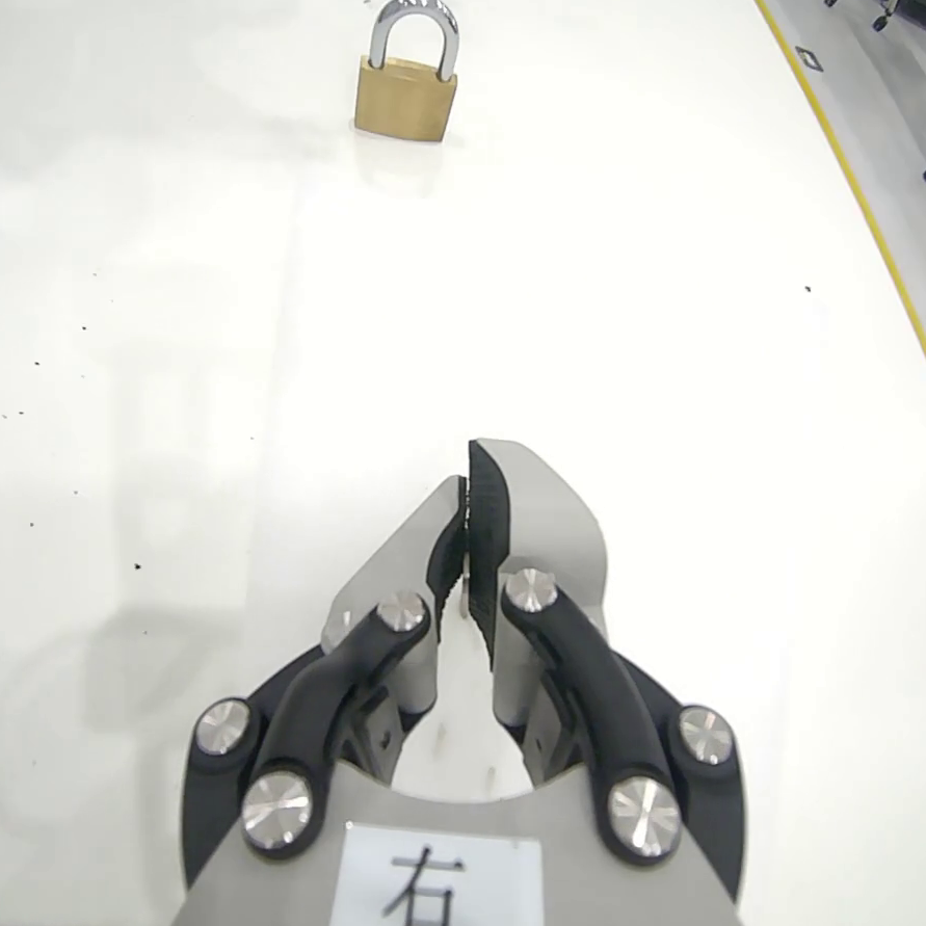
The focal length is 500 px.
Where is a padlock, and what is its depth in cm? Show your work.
Pixel: (402, 99)
Edge pixels: (360, 58), (453, 72)
Size in the image = √((453 − 360)² + (72 − 58)²) = 94 px
Real size ≈ 4.3 cm
Distance = focal length × real size ÷ size in the image = 500 × 4.3 ÷ 94 = 22.9 cm
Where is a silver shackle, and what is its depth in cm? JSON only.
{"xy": [407, 4], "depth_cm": 19.1}
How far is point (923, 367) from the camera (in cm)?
31.7
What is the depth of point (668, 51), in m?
0.33
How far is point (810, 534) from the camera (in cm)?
25.3
